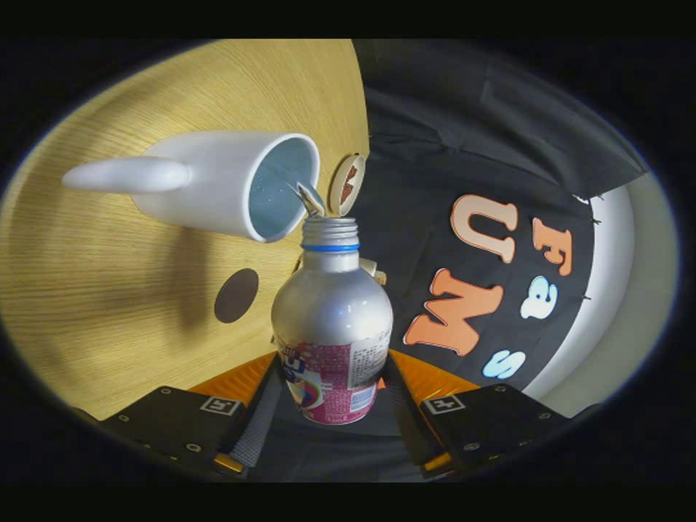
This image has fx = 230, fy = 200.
estimated depth of the surface at (454, 118) ... 25.9 inches.
depth at the surface at (505, 152) ... 26.4 inches.
the surface at (188, 291) observed depth ... 7.9 inches.
